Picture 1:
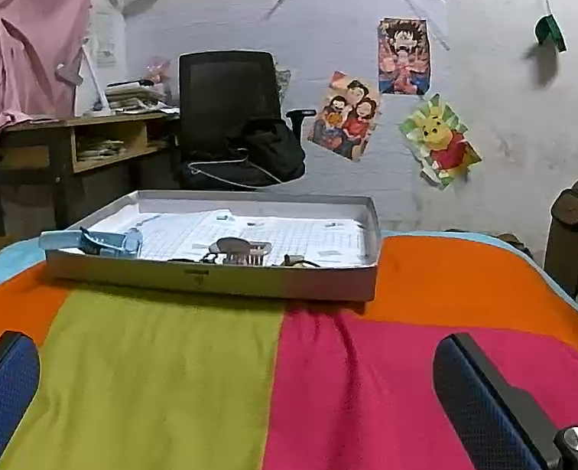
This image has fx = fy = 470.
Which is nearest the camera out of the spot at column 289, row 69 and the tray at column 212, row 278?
The tray at column 212, row 278
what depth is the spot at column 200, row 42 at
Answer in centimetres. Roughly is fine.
221 cm
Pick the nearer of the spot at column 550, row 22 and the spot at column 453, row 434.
The spot at column 453, row 434
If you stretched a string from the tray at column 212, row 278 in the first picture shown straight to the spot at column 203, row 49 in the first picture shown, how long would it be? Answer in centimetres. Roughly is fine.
207 cm
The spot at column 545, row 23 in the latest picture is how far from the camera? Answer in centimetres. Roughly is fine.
185 cm
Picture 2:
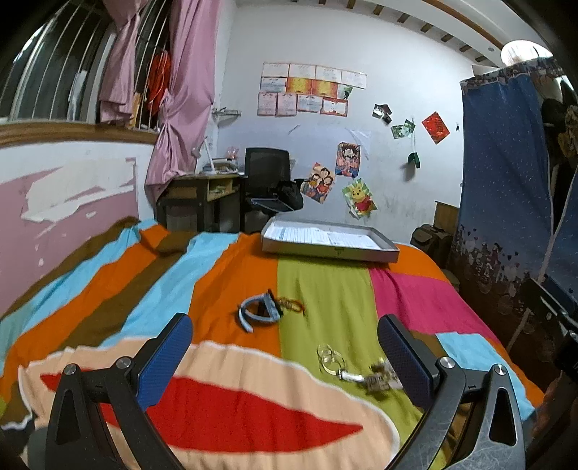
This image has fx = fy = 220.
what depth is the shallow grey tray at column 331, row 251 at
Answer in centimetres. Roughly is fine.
51 cm
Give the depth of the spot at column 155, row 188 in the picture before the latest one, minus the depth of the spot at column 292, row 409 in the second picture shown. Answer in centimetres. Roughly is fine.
218 cm
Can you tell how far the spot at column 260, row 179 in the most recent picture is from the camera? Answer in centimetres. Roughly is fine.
200 cm
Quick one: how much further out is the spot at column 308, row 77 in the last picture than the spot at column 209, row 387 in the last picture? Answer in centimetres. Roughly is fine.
162 cm
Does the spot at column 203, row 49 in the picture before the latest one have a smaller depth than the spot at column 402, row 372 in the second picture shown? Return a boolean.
False
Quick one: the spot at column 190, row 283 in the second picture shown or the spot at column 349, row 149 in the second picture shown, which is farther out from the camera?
The spot at column 349, row 149 in the second picture shown
